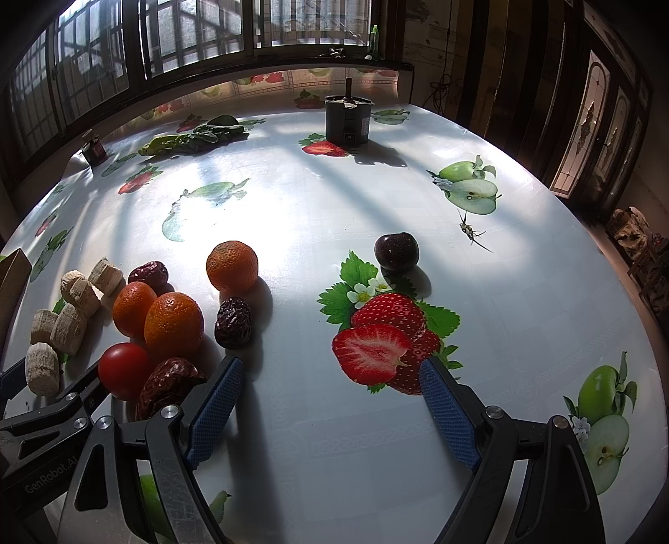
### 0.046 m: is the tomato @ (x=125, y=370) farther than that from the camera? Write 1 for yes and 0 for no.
1

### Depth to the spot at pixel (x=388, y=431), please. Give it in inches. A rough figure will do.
4

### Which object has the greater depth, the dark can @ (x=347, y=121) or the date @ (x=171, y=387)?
dark can

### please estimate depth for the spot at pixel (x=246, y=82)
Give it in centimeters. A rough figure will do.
41

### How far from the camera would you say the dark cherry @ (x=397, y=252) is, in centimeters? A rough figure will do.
14

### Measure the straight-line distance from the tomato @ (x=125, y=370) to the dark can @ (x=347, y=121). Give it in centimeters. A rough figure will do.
33

